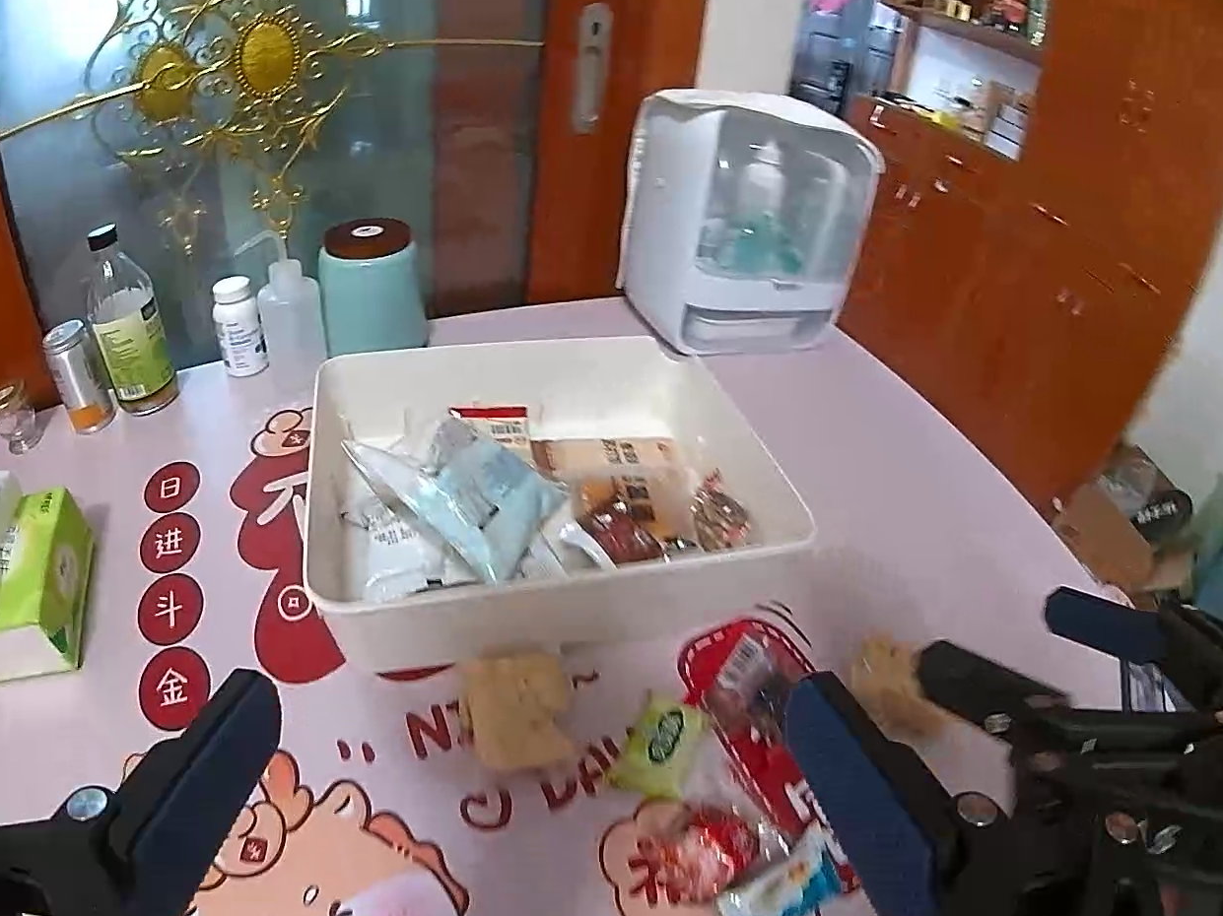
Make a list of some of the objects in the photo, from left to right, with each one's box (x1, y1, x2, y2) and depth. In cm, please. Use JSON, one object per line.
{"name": "silver can", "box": [42, 319, 115, 434], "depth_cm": 46.2}
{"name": "clear bottle", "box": [87, 225, 179, 415], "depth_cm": 46.2}
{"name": "clear bottle", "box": [212, 275, 268, 377], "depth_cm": 54.8}
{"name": "clear bottle", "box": [258, 258, 327, 394], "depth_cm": 51.7}
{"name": "white plastic bin", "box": [304, 337, 815, 672], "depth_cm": 54.8}
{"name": "teal canister", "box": [318, 218, 428, 356], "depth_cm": 53.6}
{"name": "beige biscuit", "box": [460, 653, 576, 771], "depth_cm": 33.2}
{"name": "green snack packet", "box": [607, 694, 709, 799], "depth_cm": 32.7}
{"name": "white bottle sterilizer", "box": [618, 90, 884, 354], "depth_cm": 57.0}
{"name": "red candy packet", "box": [640, 807, 763, 903], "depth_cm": 27.2}
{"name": "red candy packet", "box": [678, 618, 861, 893], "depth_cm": 33.5}
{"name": "clear bottle", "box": [727, 140, 801, 276], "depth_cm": 59.6}

